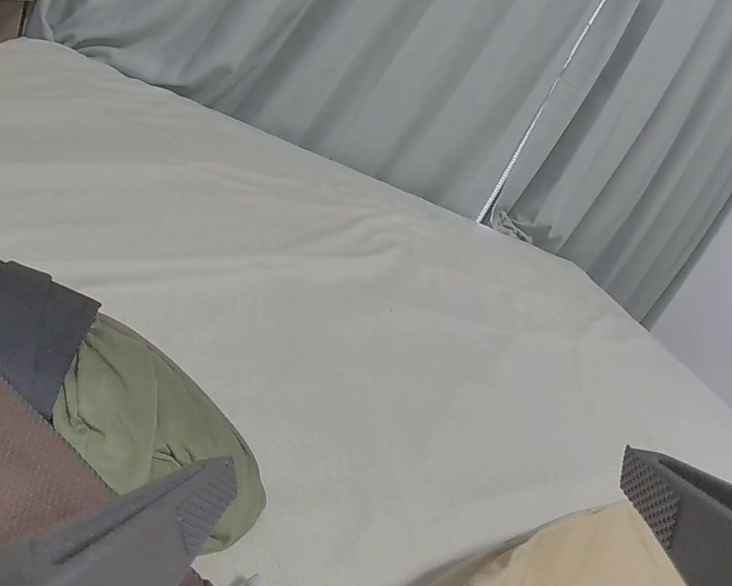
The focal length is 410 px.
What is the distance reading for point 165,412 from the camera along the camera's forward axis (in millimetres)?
220

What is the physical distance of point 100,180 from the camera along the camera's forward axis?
43.5cm

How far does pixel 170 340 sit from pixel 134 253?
11.4cm

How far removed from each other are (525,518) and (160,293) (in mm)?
364

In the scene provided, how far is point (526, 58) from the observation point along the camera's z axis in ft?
3.521

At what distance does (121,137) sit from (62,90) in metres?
0.187

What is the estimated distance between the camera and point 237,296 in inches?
15.73

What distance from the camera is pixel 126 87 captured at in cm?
77.8

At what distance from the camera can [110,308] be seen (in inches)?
11.86

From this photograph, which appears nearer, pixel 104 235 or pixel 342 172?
pixel 104 235

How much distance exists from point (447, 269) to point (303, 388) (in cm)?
48.8

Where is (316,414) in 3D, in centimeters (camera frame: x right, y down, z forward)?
(-4.0, 9.6, 32.4)

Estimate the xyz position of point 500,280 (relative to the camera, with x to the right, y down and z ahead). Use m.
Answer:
(0.295, -0.026, 0.882)

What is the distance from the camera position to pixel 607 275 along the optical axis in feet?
5.500

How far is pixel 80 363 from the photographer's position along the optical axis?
21.0 cm

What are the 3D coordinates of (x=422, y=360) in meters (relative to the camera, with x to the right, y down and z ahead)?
(0.062, 0.075, 0.458)

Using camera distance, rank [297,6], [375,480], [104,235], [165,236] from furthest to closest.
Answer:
[297,6] → [165,236] → [104,235] → [375,480]

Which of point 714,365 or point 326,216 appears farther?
point 714,365

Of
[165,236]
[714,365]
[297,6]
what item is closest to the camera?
[165,236]

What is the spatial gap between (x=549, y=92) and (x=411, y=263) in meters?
0.909

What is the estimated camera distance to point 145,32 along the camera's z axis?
32.58 inches

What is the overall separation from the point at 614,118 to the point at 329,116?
99.6 cm

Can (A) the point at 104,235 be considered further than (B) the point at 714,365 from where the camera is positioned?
No
